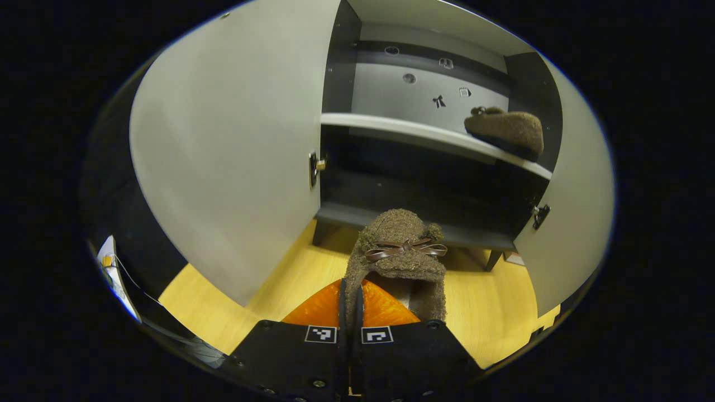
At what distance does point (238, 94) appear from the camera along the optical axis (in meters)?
0.095

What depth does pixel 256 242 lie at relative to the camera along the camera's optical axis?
180mm

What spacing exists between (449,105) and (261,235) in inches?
22.69

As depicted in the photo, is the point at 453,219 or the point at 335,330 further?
the point at 453,219

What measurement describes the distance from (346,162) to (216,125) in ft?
1.479

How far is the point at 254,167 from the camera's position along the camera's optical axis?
154 mm

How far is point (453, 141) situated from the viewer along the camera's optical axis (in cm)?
21.9

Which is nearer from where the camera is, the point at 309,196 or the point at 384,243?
the point at 384,243

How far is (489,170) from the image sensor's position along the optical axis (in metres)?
0.459

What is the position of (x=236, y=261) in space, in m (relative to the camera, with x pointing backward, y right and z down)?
(-0.148, -0.128, 0.070)

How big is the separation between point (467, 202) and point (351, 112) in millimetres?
455

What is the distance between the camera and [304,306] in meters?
0.091

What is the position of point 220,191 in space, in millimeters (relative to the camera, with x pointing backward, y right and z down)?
(-118, -115, -12)

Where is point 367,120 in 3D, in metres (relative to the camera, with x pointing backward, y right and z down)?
(-0.236, 0.015, -0.137)

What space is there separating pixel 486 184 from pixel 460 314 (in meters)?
0.461

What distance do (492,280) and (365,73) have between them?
77.1 centimetres

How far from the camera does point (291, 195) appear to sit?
0.240 m

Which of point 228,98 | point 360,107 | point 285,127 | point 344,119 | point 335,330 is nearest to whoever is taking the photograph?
point 335,330

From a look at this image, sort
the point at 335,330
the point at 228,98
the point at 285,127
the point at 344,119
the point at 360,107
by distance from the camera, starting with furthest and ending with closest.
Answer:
the point at 360,107 > the point at 344,119 > the point at 285,127 > the point at 228,98 > the point at 335,330

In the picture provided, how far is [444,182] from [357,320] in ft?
1.766

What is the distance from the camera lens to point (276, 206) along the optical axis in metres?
0.209

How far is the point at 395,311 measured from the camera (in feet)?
0.281

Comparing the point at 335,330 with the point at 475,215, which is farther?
the point at 475,215
